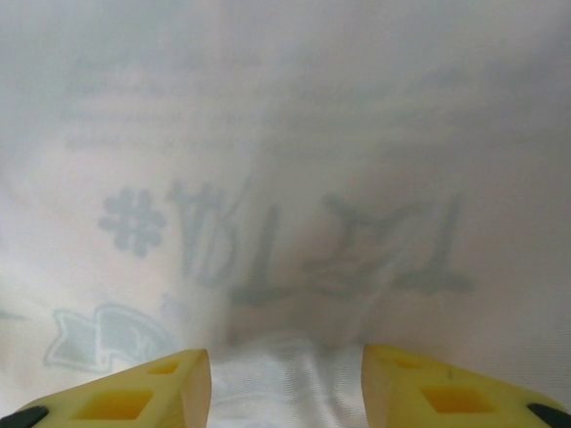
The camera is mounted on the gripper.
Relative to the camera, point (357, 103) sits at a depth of 4 inches.
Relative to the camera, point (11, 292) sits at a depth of 6 inches.
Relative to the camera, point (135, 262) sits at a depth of 5 inches.
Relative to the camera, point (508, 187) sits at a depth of 3 inches.
